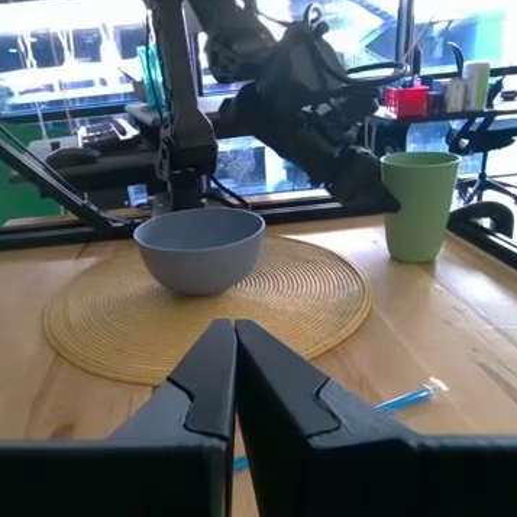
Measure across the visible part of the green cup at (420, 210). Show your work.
True size: about 13.8 cm
Opposite edges: (420, 152), (420, 262)
Apparent size = 262 - 152 = 110 px
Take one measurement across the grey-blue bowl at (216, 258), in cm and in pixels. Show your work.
True size: about 12.3 cm
Opposite edges: (139, 251), (258, 251)
Apparent size = 258 - 139 = 119 px
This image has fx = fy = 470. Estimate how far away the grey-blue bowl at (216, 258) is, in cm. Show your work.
Depth = focal length * true size / apparent size = 470 * 12.3 / 119 = 48.6 cm
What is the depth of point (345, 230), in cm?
69.5
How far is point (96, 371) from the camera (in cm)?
41.2
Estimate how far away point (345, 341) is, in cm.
42.5
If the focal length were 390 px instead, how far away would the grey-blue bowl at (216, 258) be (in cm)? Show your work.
Depth = focal length * true size / apparent size = 390 * 12.3 / 119 = 40.3 cm
